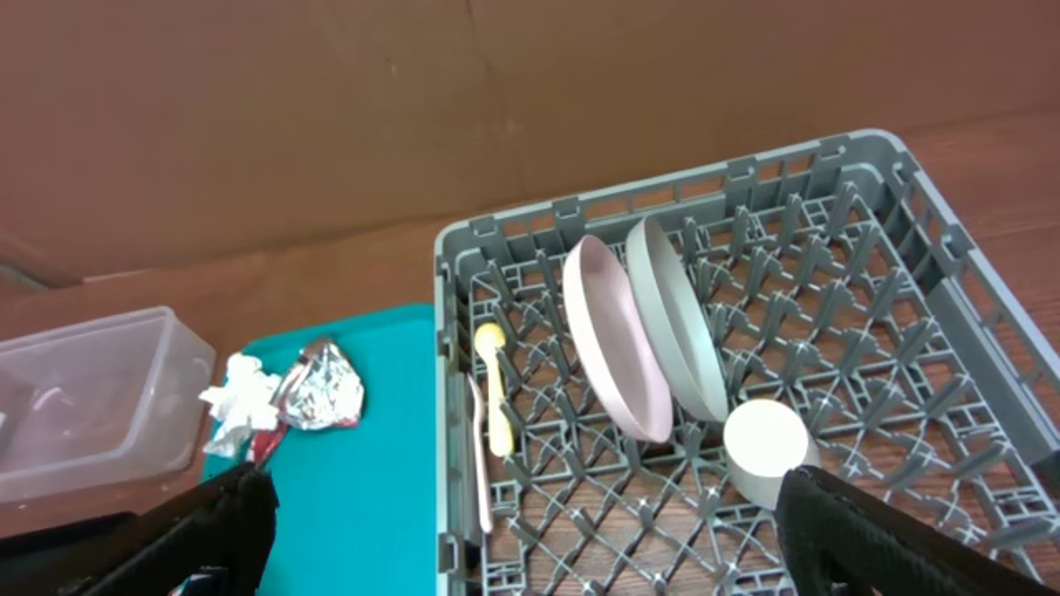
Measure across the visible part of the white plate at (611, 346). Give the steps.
Real size ≈ 15.9 cm
Edges: (576, 246), (650, 441)
Size in pixels = √((650 − 576)² + (441 − 246)²) = 209 px
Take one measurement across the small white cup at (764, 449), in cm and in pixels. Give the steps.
Real size ≈ 7.2 cm
Edges: (731, 481), (799, 416)
Size in pixels = √((799 − 731)² + (481 − 416)²) = 94 px
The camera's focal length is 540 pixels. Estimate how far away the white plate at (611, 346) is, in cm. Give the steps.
Depth = focal length × real size / size in pixels = 540 × 15.9 / 209 = 41.1 cm
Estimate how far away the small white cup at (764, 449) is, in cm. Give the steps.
Depth = focal length × real size / size in pixels = 540 × 7.2 / 94 = 41.4 cm
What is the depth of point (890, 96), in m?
0.613
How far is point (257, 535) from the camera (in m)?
0.090
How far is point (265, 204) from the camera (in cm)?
73.4
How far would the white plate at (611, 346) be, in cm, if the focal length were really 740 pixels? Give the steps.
Depth = focal length × real size / size in pixels = 740 × 15.9 / 209 = 56.3 cm
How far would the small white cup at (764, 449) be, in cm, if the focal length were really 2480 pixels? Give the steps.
Depth = focal length × real size / size in pixels = 2480 × 7.2 / 94 = 190.0 cm
